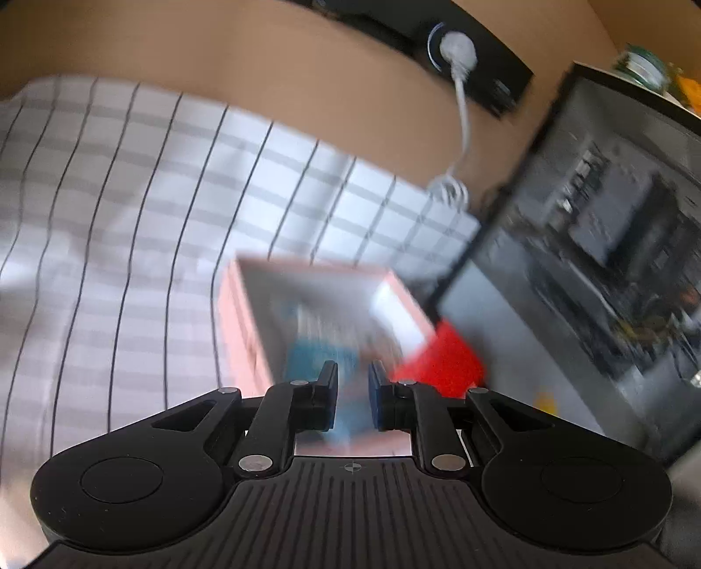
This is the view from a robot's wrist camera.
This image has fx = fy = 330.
In this photo, of the point at (322,106) and the white checked cloth @ (110,219), the more distant one is the point at (322,106).
In this photo, of the point at (537,194) and the point at (613,184), the more distant one is the point at (537,194).
The image puts the pink box @ (239,328) at a depth of 25 centimetres.
